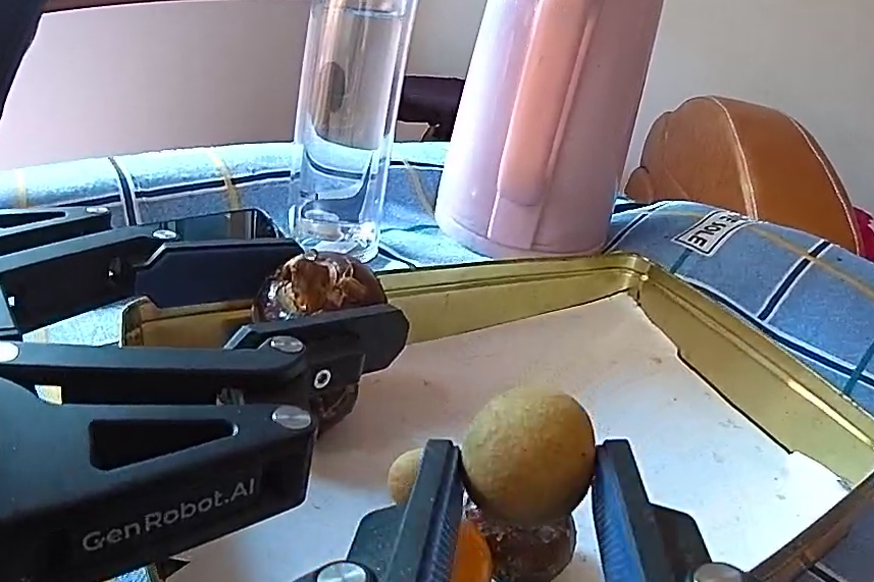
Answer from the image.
Prompt: If the pink kettle and the yellow-green round fruit at x=527, y=443 were towed in a line straight toward the camera, would the yellow-green round fruit at x=527, y=443 be in front?
1. yes 2. no
Response: 1

Prompt: A gripper starting at the camera moves straight at a fixed speed. Which of the pink kettle or the yellow-green round fruit at x=527, y=443 takes more time to reach?
1. the pink kettle 2. the yellow-green round fruit
Response: 1

Prompt: Zoomed in at the bottom of this image and scrolling up, which of the pink kettle or the yellow-green round fruit at x=527, y=443 comes into view first?
1. the yellow-green round fruit 2. the pink kettle
Response: 1

